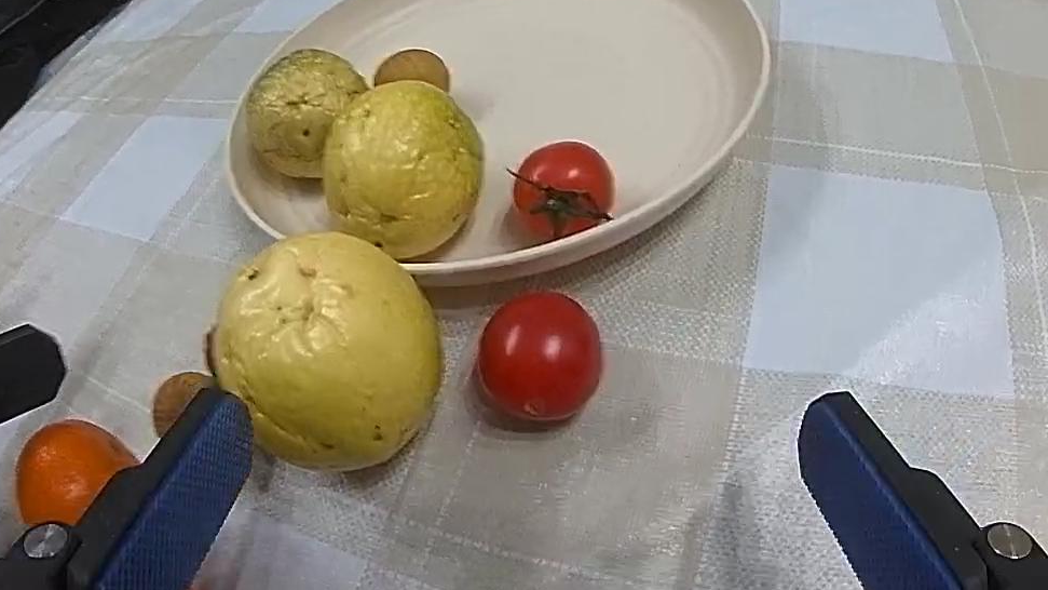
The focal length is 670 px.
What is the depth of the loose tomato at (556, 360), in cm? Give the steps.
True span ≈ 2.9 cm
Edges: (475, 360), (602, 360)
Span in pixels = 602 − 475 = 127 px
Distance from the camera = focal length × true span ÷ span in pixels = 670 × 2.9 ÷ 127 = 15.3 cm
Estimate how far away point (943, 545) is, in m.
0.063
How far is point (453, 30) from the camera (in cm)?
28.8
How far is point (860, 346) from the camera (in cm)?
15.7
